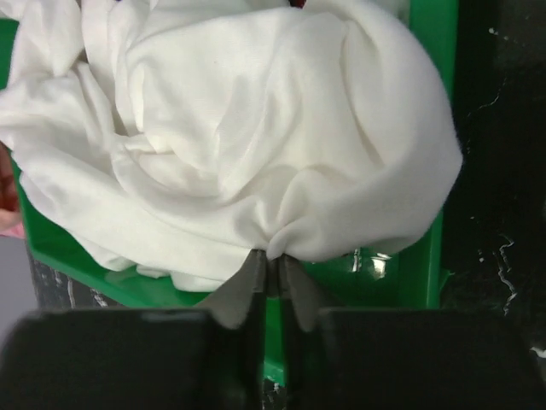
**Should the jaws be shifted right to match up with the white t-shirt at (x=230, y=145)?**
nope

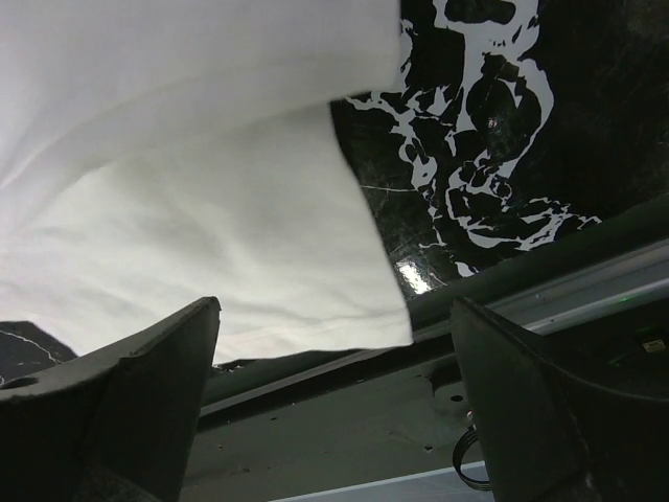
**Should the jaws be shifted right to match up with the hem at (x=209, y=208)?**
nope

